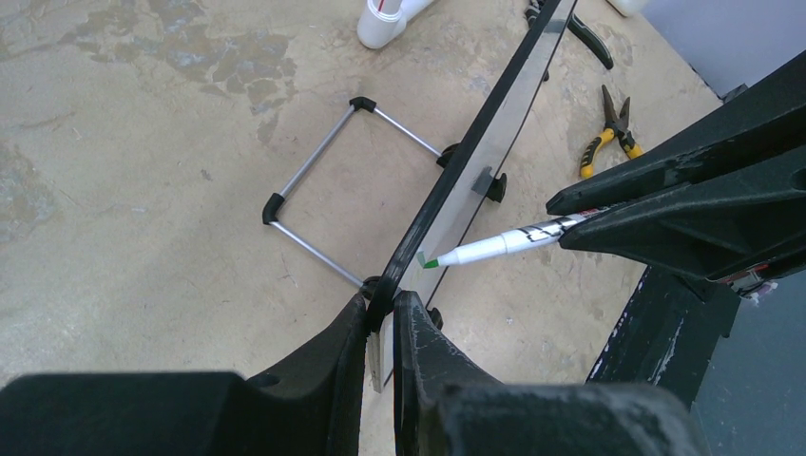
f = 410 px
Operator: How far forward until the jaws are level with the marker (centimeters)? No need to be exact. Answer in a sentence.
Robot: Along the tool axis, the marker sits beyond the tool tip by 3 cm.
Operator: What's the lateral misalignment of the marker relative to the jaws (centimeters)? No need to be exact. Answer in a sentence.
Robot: Compared with the fingertips, the marker sits off to the side by 6 cm right.
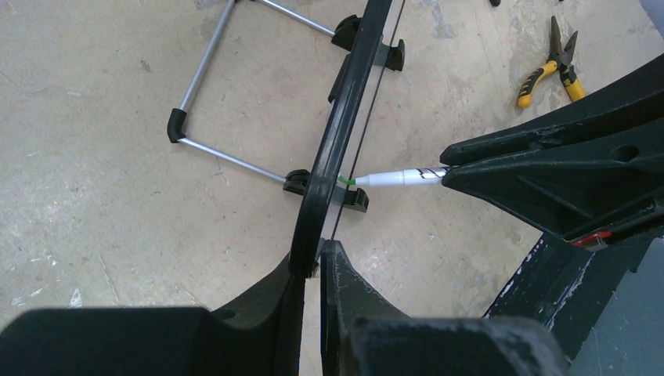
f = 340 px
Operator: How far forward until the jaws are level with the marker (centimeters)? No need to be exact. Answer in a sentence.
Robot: Along the tool axis, the marker sits beyond the tool tip by 5 cm.
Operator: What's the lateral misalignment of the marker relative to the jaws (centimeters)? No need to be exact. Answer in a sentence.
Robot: Compared with the fingertips, the marker sits off to the side by 5 cm right.
